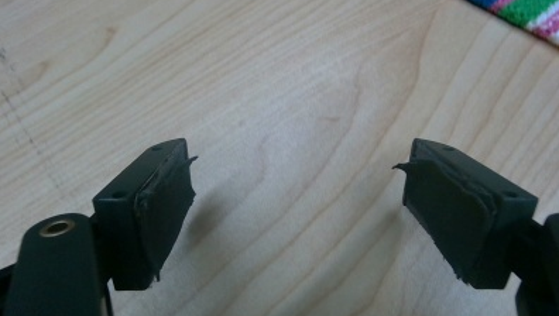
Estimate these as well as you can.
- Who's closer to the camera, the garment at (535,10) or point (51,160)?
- point (51,160)
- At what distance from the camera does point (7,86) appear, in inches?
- 5.2 inches
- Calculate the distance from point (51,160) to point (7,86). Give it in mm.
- 48 millimeters
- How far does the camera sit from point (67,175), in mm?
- 113 millimeters
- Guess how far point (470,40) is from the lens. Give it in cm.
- 14.5 centimeters
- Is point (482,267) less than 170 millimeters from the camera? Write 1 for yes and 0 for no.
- 1
